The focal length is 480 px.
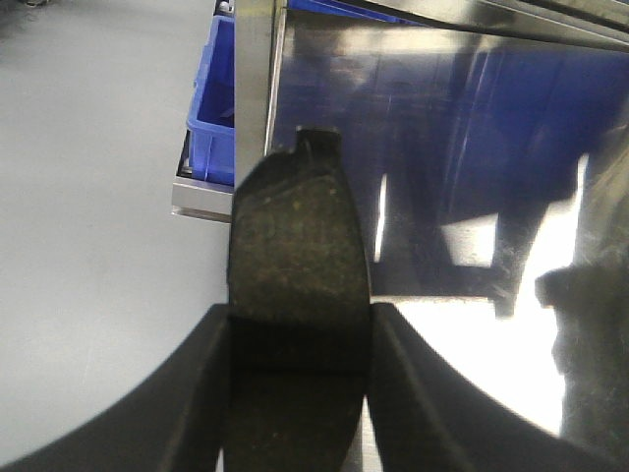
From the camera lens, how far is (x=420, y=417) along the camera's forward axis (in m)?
0.078

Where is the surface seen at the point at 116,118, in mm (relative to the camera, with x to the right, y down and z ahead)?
(-555, -290, 1443)

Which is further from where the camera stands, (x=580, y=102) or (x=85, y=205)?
(x=85, y=205)

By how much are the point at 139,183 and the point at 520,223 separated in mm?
1096

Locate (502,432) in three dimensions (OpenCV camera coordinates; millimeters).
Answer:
(28, 31, 70)

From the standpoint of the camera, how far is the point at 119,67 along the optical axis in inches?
61.99

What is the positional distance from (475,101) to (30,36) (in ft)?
5.296

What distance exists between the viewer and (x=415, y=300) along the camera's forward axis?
36.2 centimetres

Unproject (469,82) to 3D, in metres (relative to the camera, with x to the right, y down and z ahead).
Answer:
(0.188, -0.152, 0.553)

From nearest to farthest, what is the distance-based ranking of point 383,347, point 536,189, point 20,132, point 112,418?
point 112,418 → point 383,347 → point 536,189 → point 20,132

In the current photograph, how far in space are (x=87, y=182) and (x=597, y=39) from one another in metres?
1.173

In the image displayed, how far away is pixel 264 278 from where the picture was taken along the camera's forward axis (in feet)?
0.375

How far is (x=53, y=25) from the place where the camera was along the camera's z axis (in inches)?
65.62

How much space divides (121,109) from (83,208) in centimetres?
37.2

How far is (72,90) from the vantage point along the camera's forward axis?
148.9 centimetres

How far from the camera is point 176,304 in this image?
3.698ft

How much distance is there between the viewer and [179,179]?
1033mm

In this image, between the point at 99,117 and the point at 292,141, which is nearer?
the point at 292,141

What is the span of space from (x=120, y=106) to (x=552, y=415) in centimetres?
143.1

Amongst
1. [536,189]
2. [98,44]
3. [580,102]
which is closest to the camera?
[536,189]

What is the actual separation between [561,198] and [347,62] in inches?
10.39

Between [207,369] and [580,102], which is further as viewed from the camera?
[580,102]

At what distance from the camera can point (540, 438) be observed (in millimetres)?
69
